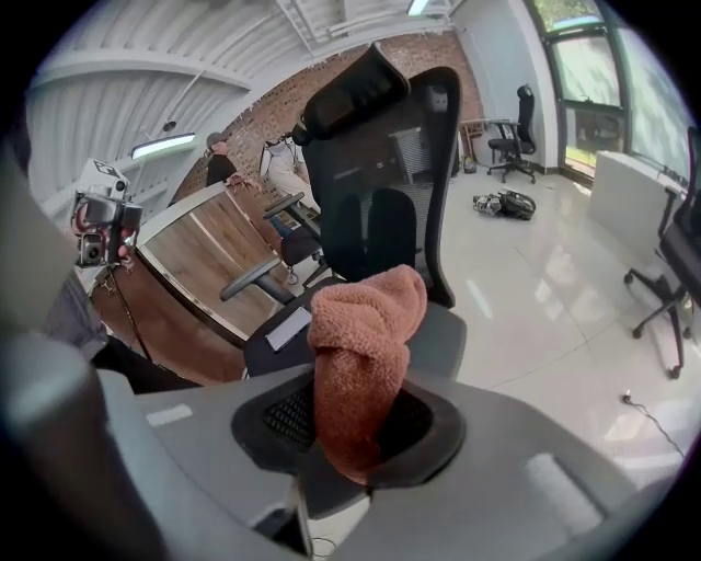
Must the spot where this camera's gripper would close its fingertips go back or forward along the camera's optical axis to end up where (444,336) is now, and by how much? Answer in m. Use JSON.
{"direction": "forward", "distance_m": 0.037}

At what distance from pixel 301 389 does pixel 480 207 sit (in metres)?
1.719

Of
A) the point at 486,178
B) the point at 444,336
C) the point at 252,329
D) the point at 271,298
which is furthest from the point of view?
the point at 486,178

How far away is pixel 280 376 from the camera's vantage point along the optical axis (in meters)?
0.079

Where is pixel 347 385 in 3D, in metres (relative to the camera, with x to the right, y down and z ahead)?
(-0.002, 0.048, 0.071)

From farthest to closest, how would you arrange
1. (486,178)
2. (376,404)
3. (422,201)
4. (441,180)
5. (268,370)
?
(486,178)
(268,370)
(422,201)
(441,180)
(376,404)

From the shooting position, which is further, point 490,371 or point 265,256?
point 265,256

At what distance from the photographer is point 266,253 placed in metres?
1.204

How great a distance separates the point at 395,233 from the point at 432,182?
0.474 feet

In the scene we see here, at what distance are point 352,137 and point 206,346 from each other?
3.617 feet

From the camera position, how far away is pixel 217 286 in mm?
774

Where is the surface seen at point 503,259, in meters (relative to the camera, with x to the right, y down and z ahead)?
(0.949, -0.152, 0.822)

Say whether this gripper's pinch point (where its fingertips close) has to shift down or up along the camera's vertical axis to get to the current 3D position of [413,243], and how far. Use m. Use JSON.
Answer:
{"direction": "up", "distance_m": 0.145}

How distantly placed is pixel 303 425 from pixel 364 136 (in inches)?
21.67

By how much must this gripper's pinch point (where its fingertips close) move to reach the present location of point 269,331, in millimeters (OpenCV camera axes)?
(-275, 112, 412)

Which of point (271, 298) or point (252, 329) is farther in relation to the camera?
point (271, 298)

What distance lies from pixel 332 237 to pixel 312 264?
1175 millimetres

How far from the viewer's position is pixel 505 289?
0.706 metres

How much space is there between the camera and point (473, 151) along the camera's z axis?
5.885 feet

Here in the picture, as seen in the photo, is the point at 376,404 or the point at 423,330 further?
the point at 423,330

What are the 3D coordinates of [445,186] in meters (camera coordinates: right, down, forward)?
(0.174, -0.181, 0.260)

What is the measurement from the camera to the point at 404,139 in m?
0.290

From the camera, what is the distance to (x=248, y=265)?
1.013 metres

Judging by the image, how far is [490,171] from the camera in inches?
62.31

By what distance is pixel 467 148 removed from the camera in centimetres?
177.5

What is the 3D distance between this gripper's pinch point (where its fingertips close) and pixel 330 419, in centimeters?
3.9
